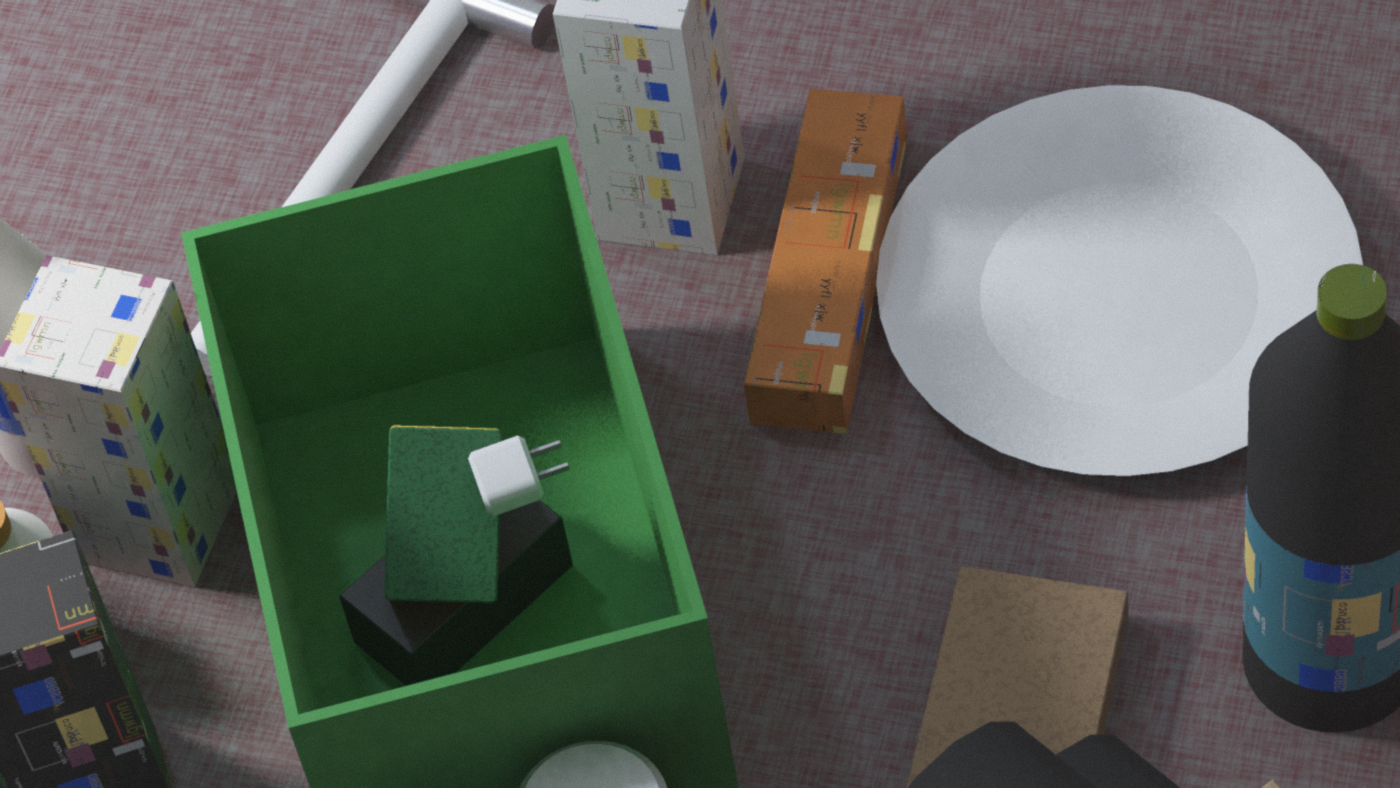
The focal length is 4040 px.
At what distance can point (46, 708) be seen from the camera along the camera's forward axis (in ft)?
6.310

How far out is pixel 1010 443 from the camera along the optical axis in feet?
6.874

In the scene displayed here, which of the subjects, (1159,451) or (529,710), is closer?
(529,710)

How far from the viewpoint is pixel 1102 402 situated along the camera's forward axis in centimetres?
212.3

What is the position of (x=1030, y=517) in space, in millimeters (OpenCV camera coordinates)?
(171, 64, 2091)

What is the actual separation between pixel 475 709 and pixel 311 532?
10.50 inches

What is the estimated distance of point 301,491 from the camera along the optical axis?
2142 mm

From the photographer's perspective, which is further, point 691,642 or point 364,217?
point 364,217

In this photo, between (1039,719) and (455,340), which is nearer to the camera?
(1039,719)

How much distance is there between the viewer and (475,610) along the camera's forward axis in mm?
2046

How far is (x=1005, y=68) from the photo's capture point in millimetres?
2262

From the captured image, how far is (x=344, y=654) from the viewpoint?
6.827 ft

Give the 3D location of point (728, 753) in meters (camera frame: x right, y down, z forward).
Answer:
(0.014, 0.176, 1.978)

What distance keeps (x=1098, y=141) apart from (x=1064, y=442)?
0.201 metres

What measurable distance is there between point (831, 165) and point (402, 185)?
267 mm

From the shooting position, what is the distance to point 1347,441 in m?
1.805

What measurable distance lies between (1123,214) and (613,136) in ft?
0.929

